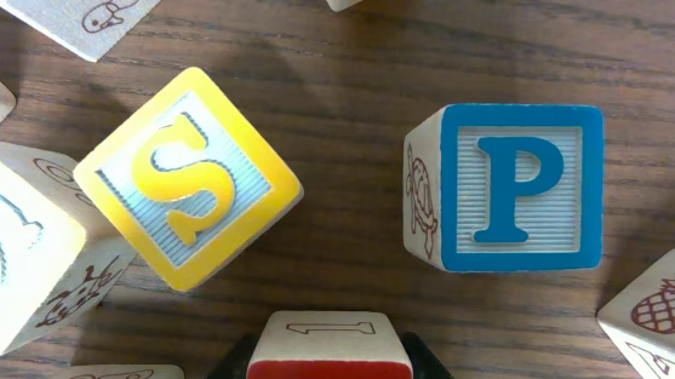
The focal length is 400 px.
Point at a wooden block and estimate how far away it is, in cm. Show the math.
Position in the image: (331, 371)
Endpoints: (247, 373), (412, 373)
Size in the image = 412 - 247 = 165 px
True size ≈ 2.9 cm
Depth = focal length * true size / size in the image = 400 * 2.9 / 165 = 7.0 cm
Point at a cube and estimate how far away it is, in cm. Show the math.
Position in the image: (503, 174)
Endpoints: (502, 104), (502, 271)
Size in the image = 271 - 104 = 167 px
True size ≈ 3.0 cm
Depth = focal length * true size / size in the image = 400 * 3.0 / 167 = 7.2 cm
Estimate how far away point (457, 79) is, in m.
0.099
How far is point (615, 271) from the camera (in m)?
0.101
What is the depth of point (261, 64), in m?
0.098
